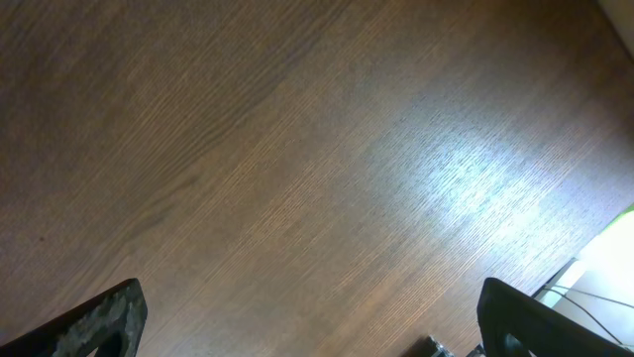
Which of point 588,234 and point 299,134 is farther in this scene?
point 588,234

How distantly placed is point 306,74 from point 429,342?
0.334 metres

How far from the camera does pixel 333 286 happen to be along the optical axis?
345 millimetres

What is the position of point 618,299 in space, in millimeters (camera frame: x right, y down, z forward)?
(377, 152, 395)

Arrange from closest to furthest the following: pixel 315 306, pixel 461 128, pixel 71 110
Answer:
pixel 71 110 → pixel 461 128 → pixel 315 306

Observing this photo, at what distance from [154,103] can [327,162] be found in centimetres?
16.3

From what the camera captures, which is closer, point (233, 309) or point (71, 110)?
point (71, 110)

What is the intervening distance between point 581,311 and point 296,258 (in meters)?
0.363

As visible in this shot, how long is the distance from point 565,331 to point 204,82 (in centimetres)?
28.4

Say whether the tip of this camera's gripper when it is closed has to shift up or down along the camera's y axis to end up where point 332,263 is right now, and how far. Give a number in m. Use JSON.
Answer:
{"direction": "down", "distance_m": 0.055}

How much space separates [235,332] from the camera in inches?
13.56

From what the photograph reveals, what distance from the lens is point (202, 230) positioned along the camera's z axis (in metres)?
0.312

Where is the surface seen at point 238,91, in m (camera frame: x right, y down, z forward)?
(-0.067, -0.076, 0.285)

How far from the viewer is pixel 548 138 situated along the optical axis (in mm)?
331

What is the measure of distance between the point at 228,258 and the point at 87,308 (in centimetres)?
25.7

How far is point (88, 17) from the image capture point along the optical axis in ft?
0.843

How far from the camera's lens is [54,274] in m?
0.305

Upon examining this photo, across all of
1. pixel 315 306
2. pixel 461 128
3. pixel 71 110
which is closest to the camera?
pixel 71 110

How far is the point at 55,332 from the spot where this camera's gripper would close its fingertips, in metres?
0.060

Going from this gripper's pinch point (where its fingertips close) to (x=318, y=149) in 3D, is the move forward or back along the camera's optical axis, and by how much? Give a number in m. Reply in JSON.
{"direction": "forward", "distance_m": 0.211}

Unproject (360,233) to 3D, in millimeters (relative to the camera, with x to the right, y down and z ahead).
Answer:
(47, 58, 333)

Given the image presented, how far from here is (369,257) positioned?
34.1 cm

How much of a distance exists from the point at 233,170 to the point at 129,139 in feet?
0.308

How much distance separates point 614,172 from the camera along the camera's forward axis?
0.350m

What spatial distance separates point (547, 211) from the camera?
1.158ft

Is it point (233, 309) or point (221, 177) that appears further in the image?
point (233, 309)

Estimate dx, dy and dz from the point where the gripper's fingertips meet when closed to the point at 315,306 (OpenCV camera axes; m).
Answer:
(0.002, 0.106, 0.254)
